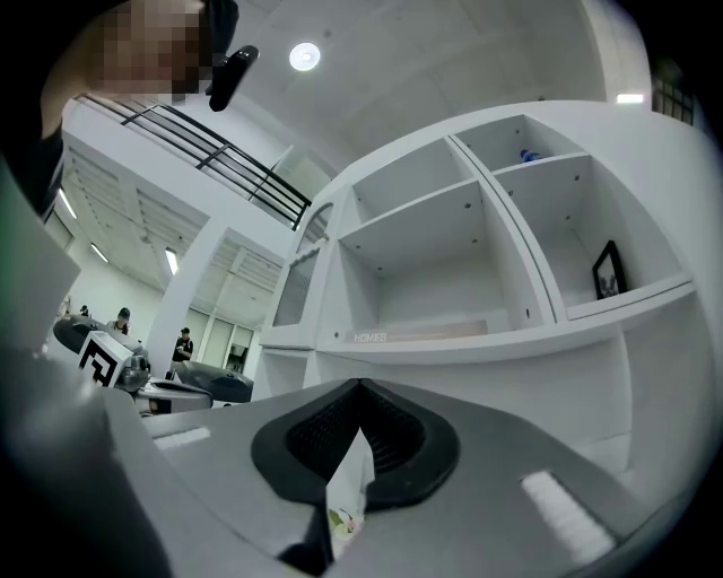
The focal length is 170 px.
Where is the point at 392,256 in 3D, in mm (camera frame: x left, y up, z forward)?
(-101, 107, 540)

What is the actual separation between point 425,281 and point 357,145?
4630 millimetres

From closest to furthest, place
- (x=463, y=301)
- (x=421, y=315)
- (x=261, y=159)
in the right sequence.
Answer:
1. (x=463, y=301)
2. (x=421, y=315)
3. (x=261, y=159)

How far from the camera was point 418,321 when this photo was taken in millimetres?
490

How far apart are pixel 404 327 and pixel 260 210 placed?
2.101 m

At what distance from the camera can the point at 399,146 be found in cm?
137.3

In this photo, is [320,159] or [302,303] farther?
[320,159]

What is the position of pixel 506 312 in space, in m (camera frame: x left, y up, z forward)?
(-0.358, -0.055, 0.345)

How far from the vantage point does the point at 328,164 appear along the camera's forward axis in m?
3.156

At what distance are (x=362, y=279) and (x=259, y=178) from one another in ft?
9.141

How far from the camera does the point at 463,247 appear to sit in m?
0.456

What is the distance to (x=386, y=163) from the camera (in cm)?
56.3

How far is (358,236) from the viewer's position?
482 mm

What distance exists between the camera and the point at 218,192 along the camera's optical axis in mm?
1402

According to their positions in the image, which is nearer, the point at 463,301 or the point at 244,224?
the point at 463,301

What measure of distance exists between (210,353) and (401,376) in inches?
279.66

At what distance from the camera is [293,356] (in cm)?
38.9

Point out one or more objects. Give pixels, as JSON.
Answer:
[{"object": "book", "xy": [414, 333]}]
